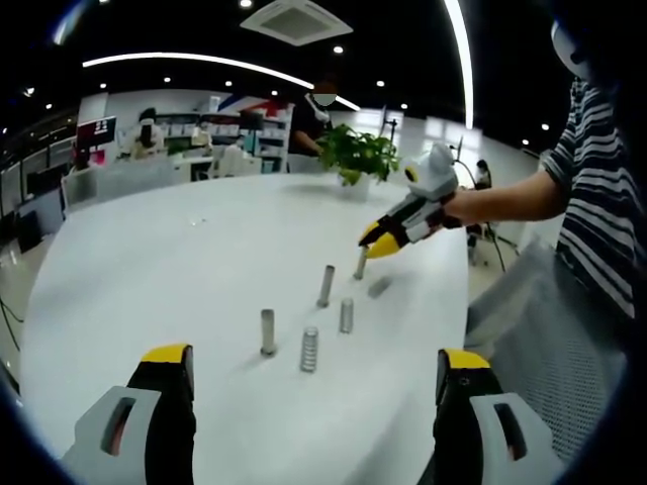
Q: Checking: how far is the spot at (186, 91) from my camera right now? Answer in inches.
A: 112.5in
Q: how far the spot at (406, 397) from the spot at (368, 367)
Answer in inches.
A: 2.1in
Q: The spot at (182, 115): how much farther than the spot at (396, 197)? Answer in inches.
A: 73.4in
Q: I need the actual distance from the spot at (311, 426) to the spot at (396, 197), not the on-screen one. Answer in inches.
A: 48.0in
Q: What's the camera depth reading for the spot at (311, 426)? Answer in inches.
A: 5.2in
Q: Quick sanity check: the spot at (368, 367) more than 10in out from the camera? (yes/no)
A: no
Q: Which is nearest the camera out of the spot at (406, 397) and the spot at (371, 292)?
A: the spot at (406, 397)
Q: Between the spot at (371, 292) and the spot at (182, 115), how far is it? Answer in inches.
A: 191.9in
